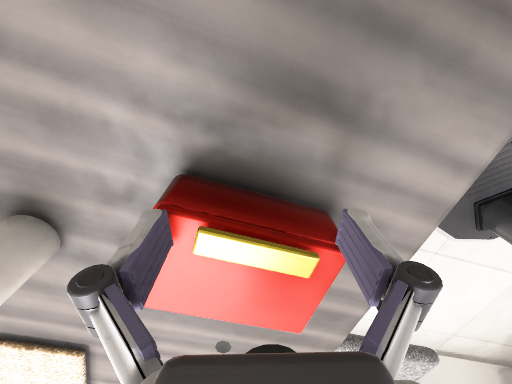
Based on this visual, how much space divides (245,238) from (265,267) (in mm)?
23

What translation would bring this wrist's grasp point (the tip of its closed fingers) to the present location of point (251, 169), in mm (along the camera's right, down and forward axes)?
(-3, -36, 40)

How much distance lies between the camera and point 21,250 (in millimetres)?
167

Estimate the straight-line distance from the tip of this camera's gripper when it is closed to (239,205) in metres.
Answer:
0.025

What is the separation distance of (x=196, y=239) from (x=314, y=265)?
6.9 centimetres

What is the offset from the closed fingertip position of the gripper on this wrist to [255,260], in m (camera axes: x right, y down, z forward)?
(0.000, 0.020, -0.002)

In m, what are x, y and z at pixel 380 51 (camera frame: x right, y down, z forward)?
(0.075, -0.085, 0.141)

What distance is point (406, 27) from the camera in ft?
0.444

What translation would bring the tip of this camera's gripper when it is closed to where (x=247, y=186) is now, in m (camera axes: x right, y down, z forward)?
(-0.006, -0.024, 0.047)

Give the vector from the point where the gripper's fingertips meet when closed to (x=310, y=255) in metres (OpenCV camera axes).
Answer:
(0.032, 0.017, -0.001)

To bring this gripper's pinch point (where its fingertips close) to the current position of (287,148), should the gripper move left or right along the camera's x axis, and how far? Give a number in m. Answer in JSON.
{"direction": "right", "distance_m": 0.023}

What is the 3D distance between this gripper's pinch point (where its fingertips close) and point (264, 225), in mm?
11

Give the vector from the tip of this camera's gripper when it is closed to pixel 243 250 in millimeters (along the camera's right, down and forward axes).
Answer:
(-7, 13, -5)

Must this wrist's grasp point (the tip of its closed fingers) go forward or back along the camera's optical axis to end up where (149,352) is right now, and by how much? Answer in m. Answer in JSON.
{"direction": "back", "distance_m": 0.068}

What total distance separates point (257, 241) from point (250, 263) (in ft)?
0.049

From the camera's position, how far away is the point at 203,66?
0.142m

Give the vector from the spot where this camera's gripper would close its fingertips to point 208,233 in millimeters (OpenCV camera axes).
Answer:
(-25, 3, -11)

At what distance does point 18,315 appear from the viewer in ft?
0.813

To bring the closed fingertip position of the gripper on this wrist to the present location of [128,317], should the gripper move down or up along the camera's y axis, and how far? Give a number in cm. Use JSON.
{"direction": "down", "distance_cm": 2.0}

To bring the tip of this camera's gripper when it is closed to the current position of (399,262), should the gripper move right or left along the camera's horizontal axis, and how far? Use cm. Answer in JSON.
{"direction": "right", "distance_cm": 5.9}
